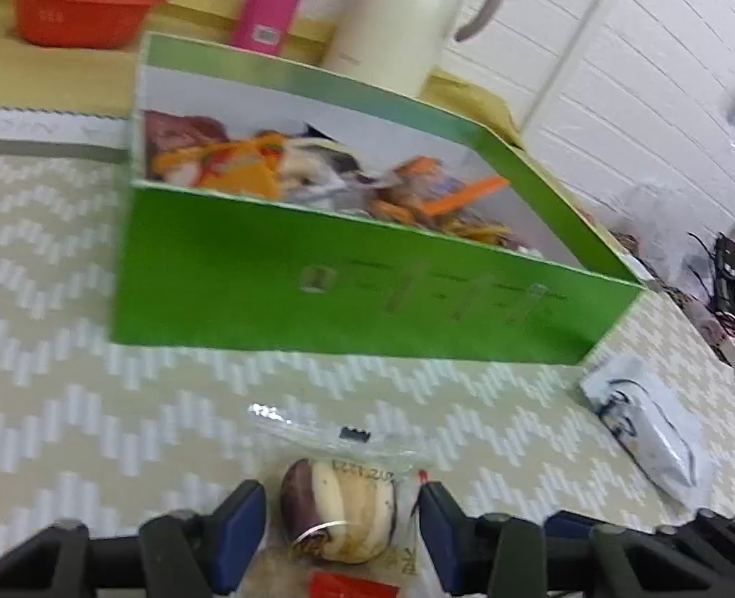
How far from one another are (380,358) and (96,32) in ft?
1.408

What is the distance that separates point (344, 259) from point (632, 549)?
13.9 centimetres

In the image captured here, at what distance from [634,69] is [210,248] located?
0.925 meters

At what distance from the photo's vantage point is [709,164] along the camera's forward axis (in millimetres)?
1017

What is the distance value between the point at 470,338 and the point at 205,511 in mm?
153

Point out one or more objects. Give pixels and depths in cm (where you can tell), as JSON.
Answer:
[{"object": "clear-wrapped pastry", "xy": [340, 521]}, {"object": "green box", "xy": [365, 291], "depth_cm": 20.9}]

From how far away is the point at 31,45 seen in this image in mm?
395

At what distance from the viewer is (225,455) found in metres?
0.168

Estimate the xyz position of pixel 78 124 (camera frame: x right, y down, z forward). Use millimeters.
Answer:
(-189, -122, 301)

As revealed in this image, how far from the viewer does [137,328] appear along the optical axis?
182 millimetres

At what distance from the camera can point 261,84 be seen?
0.335m

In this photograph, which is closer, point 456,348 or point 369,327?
point 369,327

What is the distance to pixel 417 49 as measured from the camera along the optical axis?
0.583 metres

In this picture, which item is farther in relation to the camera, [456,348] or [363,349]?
[456,348]

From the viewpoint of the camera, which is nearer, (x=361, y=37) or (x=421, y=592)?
(x=421, y=592)

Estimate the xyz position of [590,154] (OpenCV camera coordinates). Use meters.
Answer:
(0.420, -0.284, 0.917)

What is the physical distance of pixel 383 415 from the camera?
0.704 ft

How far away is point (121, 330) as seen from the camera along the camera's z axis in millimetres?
180
